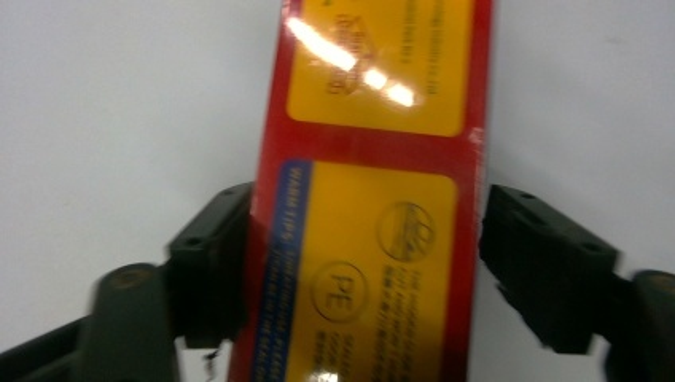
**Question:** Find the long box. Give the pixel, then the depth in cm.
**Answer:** (374, 199), 8 centimetres

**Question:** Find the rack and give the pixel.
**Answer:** I don't see the rack anywhere in the frame.

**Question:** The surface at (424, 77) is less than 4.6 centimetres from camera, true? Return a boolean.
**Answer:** False

